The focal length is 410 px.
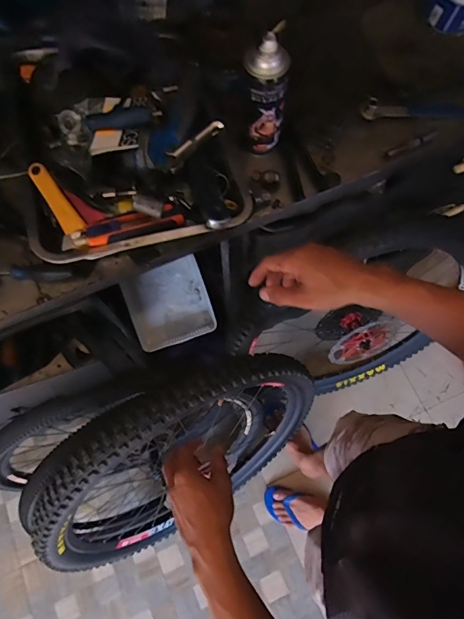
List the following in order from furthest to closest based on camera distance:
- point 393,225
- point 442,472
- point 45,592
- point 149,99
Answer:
1. point 45,592
2. point 393,225
3. point 149,99
4. point 442,472

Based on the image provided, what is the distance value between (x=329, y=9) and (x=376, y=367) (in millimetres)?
1010

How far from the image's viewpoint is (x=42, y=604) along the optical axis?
123.2 centimetres

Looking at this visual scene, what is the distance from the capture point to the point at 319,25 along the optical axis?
0.712 metres

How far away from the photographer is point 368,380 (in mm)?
1376

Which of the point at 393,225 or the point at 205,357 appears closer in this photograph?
the point at 393,225

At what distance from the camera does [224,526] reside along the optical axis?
0.457 metres

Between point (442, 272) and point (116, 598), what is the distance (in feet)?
4.362

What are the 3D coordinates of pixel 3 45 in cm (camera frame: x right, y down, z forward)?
(-34.0, -39.1, 60.2)

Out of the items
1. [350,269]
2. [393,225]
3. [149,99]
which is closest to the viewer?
[350,269]

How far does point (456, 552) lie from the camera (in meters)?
0.279

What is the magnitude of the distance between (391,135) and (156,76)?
39.0 centimetres

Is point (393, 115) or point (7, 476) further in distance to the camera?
point (7, 476)

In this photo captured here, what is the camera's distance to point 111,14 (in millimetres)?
571

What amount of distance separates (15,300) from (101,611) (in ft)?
3.615

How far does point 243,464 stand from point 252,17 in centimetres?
110.8

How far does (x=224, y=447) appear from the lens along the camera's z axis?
1182 millimetres

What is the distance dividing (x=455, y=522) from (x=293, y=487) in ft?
3.501

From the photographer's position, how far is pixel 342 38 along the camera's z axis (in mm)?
715

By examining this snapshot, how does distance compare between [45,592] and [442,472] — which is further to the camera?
[45,592]

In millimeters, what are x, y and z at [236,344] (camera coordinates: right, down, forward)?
(10, 81, 947)

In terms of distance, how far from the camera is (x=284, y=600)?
1238 mm

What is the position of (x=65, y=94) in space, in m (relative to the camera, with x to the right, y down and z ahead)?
(-0.228, -0.295, 0.557)
